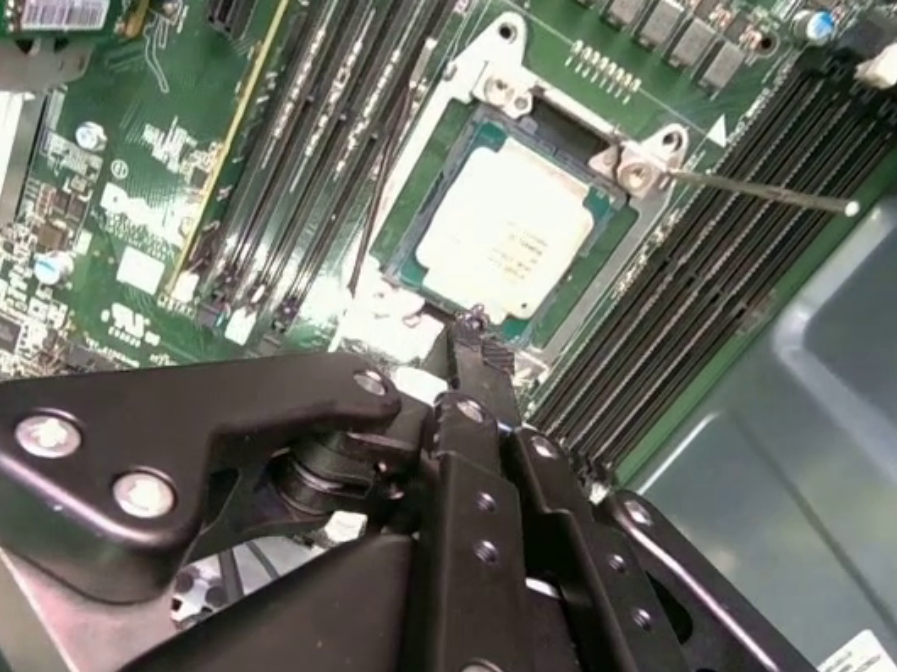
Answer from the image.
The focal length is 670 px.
**Find the true width of the cpu. Use centimeters.**
Roughly 4.3 cm.

**Of the two, the thin locking lever and the cpu, which one is farther back?**
The cpu.

